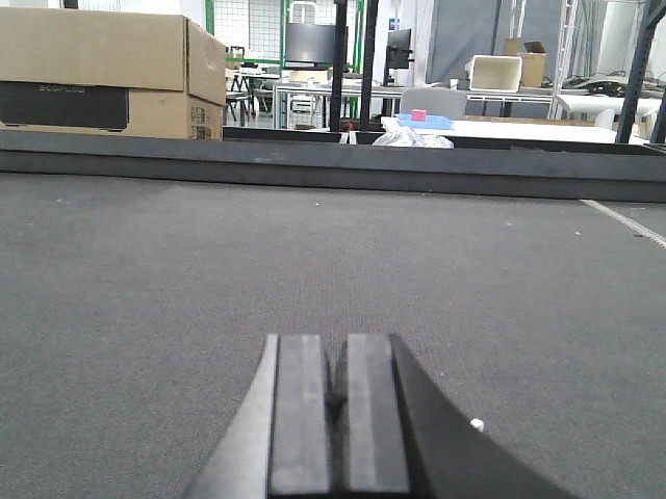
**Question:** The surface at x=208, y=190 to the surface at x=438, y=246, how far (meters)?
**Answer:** 0.434

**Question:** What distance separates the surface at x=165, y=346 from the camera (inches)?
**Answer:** 17.2

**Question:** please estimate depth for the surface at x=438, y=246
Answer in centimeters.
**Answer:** 68.7

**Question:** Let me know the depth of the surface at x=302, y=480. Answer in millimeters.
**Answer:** 75

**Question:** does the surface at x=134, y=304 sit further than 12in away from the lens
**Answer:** Yep

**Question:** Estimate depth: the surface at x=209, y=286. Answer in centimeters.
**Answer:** 54.7

